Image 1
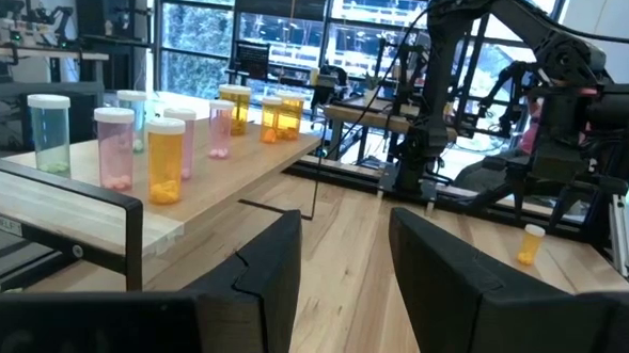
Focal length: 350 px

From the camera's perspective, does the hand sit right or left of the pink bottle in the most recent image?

right

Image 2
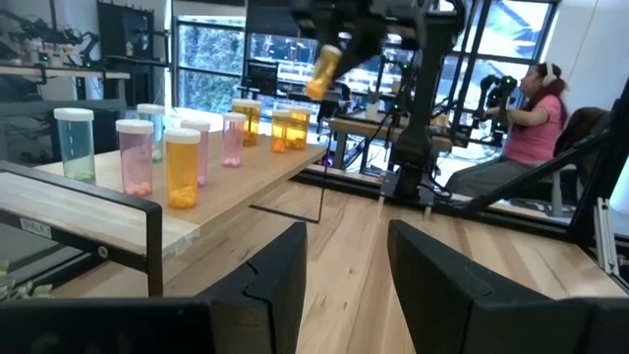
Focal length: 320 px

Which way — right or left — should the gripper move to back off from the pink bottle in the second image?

right

